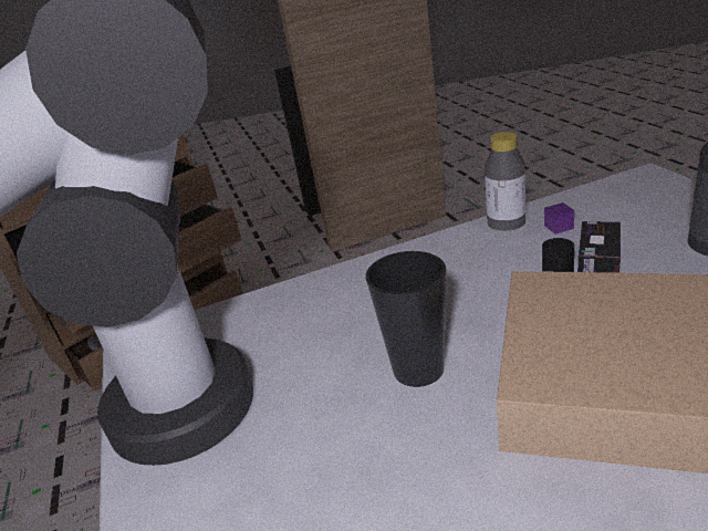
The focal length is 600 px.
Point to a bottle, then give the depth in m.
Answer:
(505, 184), 0.715 m

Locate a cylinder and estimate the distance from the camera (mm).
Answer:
(558,256), 602 mm

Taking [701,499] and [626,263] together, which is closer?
[701,499]

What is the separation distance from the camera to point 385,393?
0.533 meters

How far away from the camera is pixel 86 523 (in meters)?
1.258

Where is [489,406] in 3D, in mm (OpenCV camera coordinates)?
(114, 118, 500)

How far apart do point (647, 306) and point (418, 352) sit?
0.633 feet

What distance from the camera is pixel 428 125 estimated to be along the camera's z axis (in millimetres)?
2005

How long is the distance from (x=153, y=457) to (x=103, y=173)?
0.783 feet

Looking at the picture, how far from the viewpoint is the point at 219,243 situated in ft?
5.480

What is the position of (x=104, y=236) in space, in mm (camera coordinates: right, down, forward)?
(-169, -20, 404)

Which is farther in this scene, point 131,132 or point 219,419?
point 219,419

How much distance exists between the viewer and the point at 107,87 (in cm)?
36.1

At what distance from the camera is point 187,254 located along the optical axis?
160.6cm

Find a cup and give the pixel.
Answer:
[410,313]

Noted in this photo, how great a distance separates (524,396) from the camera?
0.431 meters

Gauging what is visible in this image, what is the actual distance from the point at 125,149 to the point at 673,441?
1.356 ft

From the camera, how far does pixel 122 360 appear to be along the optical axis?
478 millimetres

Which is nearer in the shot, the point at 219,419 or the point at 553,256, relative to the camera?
the point at 219,419

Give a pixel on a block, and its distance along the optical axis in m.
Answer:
(559, 218), 0.712 m

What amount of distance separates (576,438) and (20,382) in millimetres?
1732
